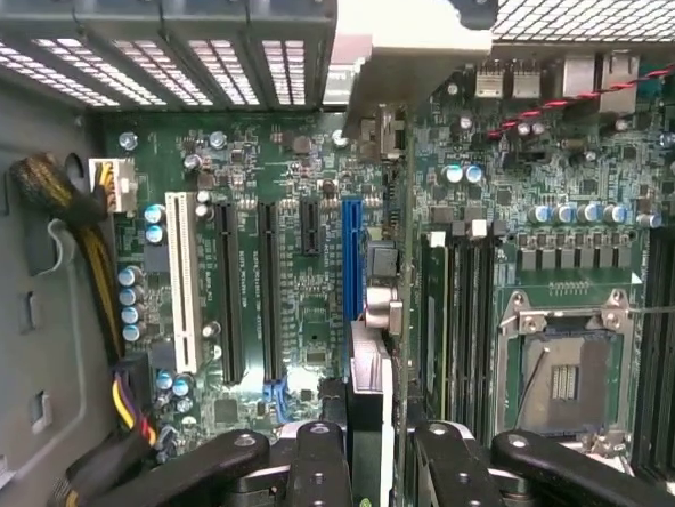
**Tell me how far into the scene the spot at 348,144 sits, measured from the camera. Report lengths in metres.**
0.221 metres

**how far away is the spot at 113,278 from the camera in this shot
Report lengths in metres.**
0.214 metres

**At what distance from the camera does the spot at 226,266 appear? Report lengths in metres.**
0.220 metres

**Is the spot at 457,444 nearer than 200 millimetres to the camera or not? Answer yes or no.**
Yes

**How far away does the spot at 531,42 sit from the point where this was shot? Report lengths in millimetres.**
184 millimetres

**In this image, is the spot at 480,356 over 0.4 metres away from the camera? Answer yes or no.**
No

